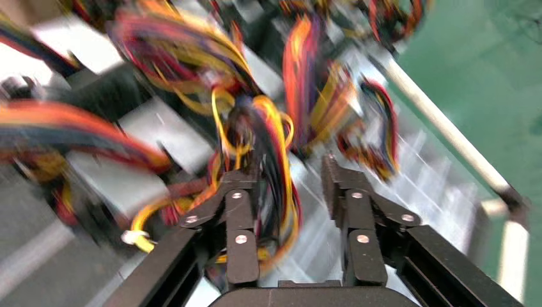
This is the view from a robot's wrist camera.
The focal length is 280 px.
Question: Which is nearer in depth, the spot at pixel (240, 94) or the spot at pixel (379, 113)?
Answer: spot at pixel (240, 94)

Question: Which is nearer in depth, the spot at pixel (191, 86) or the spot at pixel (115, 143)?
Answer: spot at pixel (115, 143)

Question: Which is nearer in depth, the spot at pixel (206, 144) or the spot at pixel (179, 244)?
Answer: spot at pixel (179, 244)

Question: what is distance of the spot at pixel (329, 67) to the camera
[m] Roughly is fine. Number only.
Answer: 0.26

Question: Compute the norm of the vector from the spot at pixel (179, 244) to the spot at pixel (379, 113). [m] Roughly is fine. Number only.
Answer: 0.32

